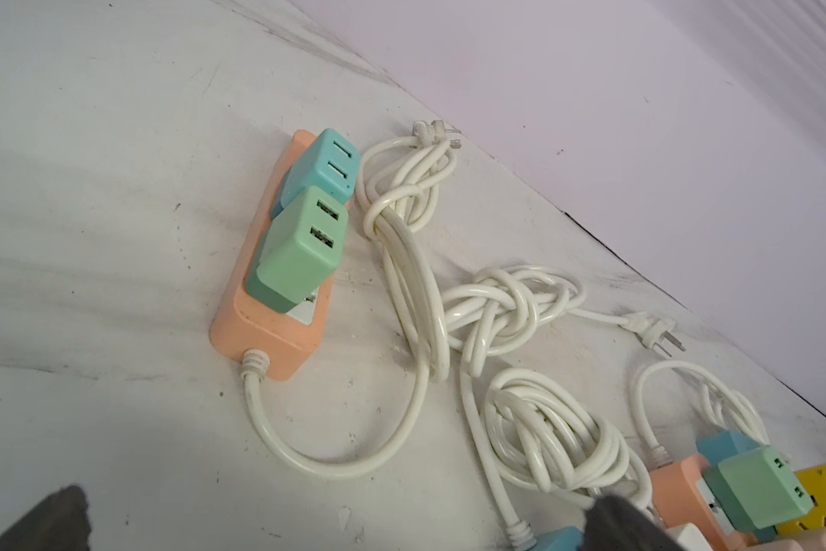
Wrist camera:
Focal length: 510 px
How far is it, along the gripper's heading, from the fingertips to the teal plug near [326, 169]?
In the pointing direction, the distance still to close between the jaws and the teal plug near [326, 169] is 18.4 centimeters.
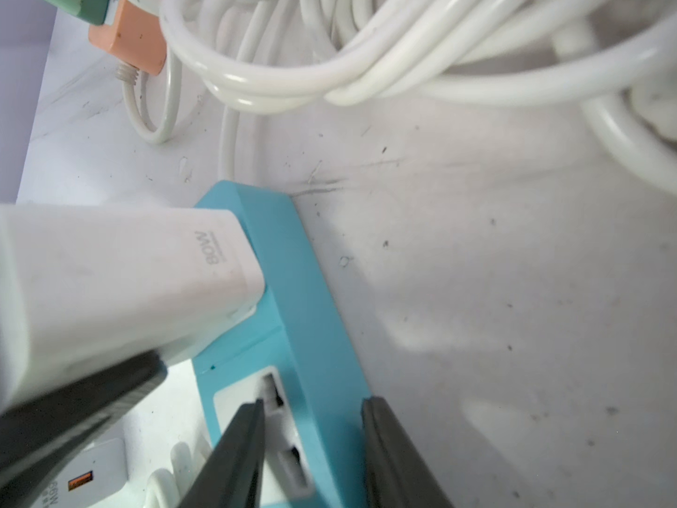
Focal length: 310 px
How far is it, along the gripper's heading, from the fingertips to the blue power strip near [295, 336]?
In the pointing direction, the distance still to close between the jaws and the blue power strip near [295, 336] is 1.1 centimeters.
